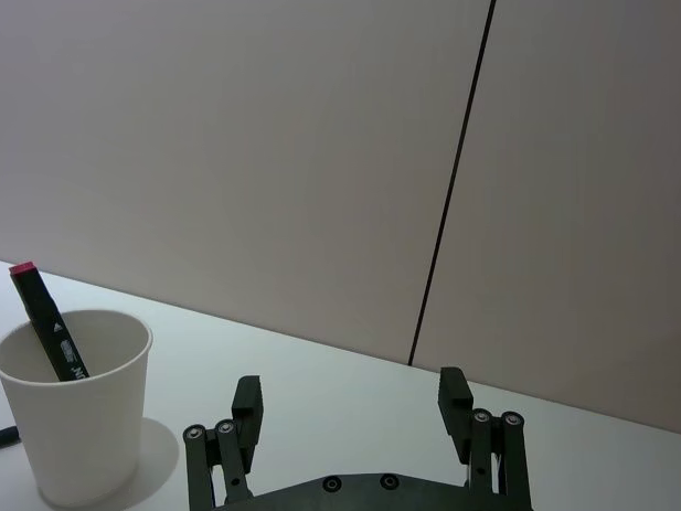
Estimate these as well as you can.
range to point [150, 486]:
0.310 m
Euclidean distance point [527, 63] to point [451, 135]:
0.084 m
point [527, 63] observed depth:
0.369 m
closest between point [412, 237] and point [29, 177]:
point [412, 237]
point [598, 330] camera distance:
0.434 m
